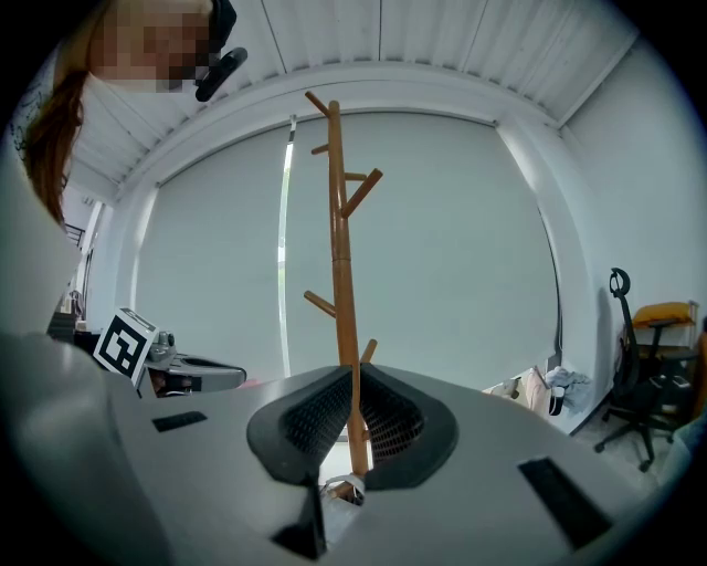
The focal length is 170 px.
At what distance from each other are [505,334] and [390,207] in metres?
0.918

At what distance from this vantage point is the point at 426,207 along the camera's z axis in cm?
80.4

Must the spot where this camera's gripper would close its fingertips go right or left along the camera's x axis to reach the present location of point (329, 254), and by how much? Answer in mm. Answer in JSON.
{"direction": "left", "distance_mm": 111}

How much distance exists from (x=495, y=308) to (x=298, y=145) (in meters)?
1.554

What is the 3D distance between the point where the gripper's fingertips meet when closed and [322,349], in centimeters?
67.8

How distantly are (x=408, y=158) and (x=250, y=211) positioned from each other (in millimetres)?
1002

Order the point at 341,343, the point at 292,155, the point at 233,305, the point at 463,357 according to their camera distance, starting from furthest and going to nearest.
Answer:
1. the point at 292,155
2. the point at 233,305
3. the point at 463,357
4. the point at 341,343

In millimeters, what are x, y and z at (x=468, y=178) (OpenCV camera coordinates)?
(717, -646, 831)

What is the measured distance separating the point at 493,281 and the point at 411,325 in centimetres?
51.4

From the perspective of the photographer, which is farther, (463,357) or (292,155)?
(292,155)

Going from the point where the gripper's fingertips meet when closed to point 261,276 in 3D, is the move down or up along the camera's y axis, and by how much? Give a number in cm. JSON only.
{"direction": "up", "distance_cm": 7.6}

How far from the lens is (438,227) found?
2.575ft

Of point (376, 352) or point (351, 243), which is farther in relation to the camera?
point (351, 243)

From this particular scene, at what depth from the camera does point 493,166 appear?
2.784 ft

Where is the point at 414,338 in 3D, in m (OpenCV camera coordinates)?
(0.272, 0.259, 0.711)

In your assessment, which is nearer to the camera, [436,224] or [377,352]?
[377,352]

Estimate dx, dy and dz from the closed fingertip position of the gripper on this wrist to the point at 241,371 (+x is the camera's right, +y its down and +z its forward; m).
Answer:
(-0.147, 0.070, 0.079)

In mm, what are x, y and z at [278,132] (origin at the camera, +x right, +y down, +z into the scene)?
(-579, -1144, 961)

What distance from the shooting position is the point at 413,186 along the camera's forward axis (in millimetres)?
828

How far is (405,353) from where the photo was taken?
703 millimetres

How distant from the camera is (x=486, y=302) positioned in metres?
0.721

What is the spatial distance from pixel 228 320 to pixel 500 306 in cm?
145.3

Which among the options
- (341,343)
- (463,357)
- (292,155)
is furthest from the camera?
(292,155)

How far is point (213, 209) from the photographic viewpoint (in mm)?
879

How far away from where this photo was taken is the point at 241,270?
798 mm

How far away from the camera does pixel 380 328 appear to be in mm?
724

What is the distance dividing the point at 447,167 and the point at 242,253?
132.2 cm
